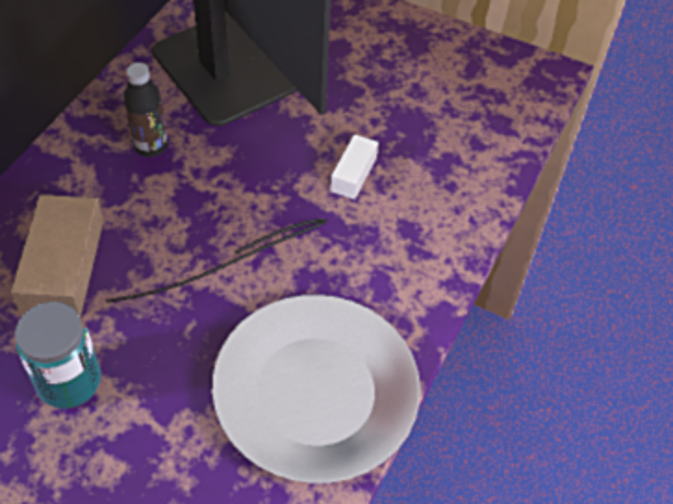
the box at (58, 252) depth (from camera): 1.22 metres
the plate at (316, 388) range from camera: 1.18 metres
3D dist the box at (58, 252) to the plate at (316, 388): 0.38 metres
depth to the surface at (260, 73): 1.49 metres
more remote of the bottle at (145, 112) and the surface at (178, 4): the surface at (178, 4)
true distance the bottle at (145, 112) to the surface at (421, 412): 1.01 metres
